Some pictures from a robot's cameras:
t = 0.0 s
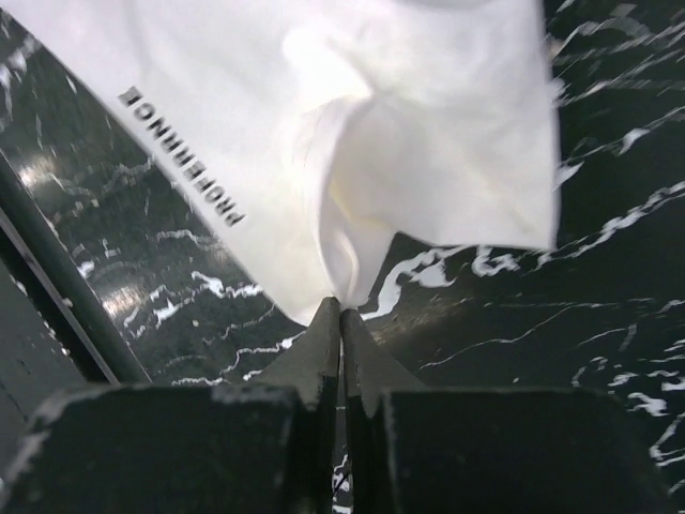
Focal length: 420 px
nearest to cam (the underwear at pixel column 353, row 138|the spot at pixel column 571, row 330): underwear at pixel column 353, row 138
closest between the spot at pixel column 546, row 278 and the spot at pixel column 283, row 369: spot at pixel column 283, row 369
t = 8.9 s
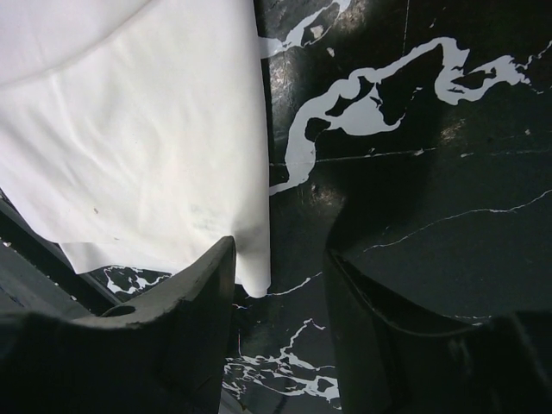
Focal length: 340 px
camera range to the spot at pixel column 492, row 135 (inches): 4.1
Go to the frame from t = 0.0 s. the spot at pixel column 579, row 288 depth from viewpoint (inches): 9.0
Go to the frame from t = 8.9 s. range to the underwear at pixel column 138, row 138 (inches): 5.7
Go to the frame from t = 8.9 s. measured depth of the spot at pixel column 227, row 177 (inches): 5.6
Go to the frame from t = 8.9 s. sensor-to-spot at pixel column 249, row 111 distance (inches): 4.8
